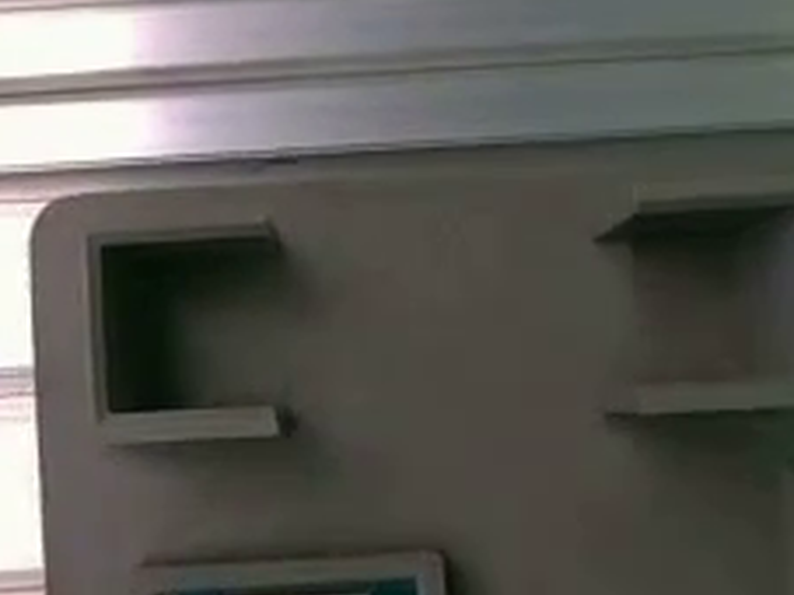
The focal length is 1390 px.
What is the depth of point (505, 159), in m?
0.276
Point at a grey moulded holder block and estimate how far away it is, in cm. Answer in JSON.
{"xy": [736, 264], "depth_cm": 26.1}
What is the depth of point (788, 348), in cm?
23.9
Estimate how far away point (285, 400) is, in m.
0.268
